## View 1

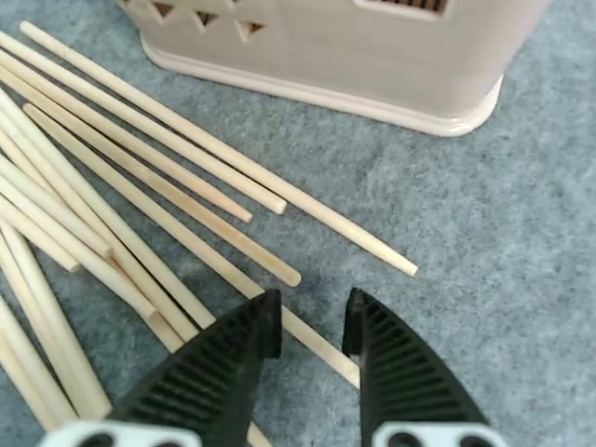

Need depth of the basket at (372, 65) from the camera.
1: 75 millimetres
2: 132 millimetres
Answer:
2
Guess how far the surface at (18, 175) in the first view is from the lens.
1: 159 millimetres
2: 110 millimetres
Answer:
1
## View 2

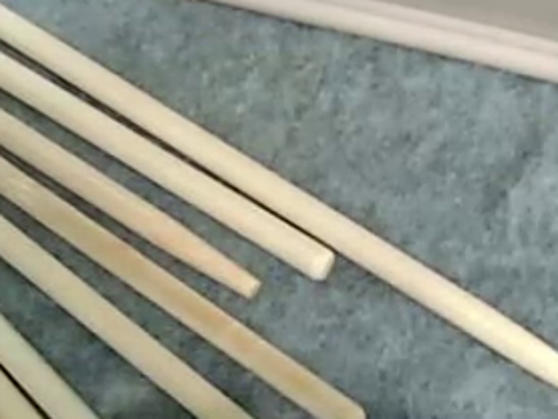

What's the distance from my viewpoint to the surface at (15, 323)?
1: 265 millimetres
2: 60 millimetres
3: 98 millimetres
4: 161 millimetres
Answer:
4
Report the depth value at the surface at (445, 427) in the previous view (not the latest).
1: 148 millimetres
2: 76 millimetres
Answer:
2
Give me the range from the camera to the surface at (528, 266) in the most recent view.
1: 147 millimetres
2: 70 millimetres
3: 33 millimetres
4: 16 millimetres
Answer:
1
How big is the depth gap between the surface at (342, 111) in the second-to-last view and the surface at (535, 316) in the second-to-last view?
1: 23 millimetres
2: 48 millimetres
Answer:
1
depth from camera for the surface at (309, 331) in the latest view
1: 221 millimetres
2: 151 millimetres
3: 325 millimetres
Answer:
2
